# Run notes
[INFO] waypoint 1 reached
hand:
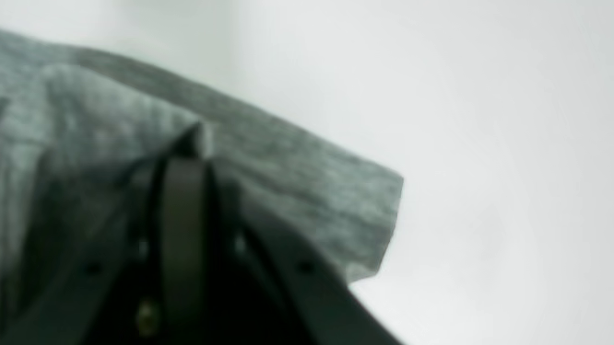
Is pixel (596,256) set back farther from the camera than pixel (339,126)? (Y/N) Y
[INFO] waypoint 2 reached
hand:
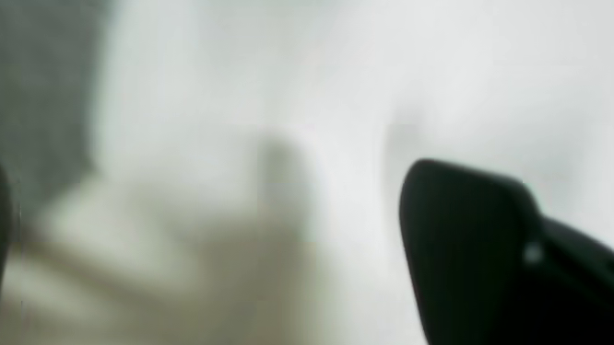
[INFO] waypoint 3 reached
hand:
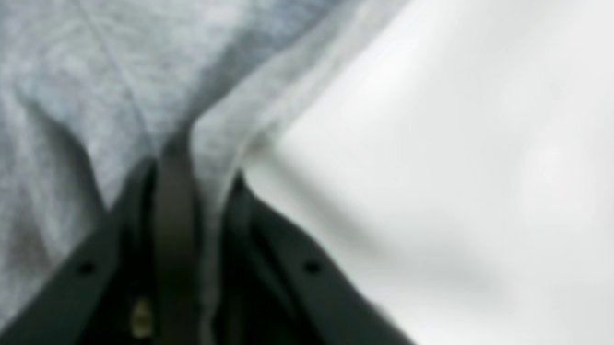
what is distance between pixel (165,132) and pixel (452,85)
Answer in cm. 6.3 cm
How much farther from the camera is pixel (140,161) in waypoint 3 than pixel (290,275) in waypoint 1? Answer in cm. 2.8 cm
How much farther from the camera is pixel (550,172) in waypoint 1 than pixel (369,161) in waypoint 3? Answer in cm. 9.2 cm
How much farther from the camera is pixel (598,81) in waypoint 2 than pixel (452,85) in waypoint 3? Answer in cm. 6.8 cm
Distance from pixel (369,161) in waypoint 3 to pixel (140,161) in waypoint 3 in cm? 5.0 cm
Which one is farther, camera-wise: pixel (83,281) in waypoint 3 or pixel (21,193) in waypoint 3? pixel (21,193) in waypoint 3
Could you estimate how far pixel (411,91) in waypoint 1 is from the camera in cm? 19.3 cm
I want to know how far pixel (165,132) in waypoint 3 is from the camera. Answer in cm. 11.3 cm
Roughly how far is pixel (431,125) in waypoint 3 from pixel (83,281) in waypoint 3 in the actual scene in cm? 8.0 cm
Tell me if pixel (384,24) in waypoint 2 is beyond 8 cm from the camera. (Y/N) Y
